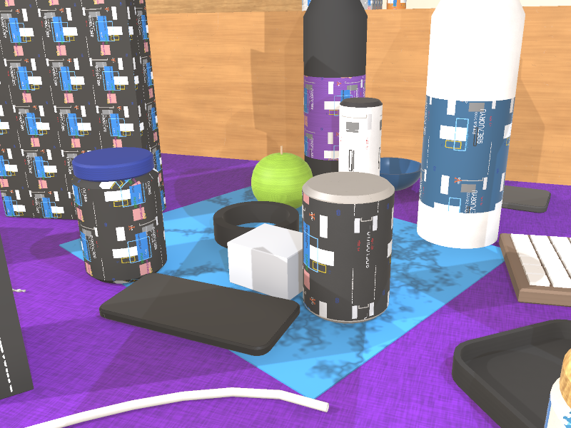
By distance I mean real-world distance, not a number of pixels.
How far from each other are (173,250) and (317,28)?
0.355m

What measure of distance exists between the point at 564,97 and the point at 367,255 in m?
0.665

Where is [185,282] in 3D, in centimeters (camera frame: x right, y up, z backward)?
(-9.2, -6.3, -50.6)

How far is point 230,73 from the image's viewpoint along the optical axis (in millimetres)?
1105

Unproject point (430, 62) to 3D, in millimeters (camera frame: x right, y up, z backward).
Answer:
(147, 153, -556)

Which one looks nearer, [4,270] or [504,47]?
[4,270]

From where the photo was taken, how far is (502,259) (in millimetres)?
557

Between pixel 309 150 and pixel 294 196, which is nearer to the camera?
pixel 294 196

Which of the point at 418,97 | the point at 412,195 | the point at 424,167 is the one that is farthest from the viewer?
the point at 418,97

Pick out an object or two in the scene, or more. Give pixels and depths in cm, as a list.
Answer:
- can (347, 245): 42.1 cm
- box (268, 261): 48.4 cm
- jar (119, 213): 49.5 cm
- phone (203, 312): 45.4 cm

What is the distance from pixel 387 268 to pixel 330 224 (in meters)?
0.066

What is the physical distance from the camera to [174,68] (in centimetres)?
114.5

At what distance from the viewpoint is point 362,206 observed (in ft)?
1.347

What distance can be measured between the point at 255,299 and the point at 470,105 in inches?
10.93

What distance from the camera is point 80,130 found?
0.644 metres

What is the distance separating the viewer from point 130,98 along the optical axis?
2.034ft

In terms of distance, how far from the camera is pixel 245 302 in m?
0.470

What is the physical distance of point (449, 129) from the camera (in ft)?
1.802
